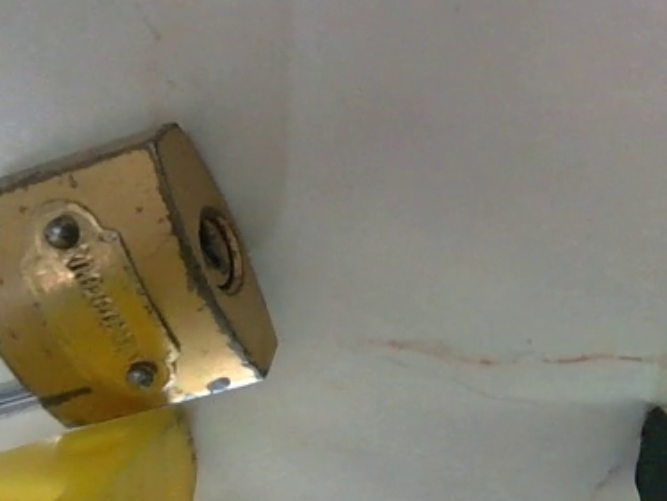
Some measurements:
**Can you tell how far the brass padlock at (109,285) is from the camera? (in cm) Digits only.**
7.6

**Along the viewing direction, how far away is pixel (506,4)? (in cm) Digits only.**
6.8

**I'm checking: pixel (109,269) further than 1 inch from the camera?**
Yep

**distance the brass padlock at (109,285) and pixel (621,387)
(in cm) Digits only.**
6.2

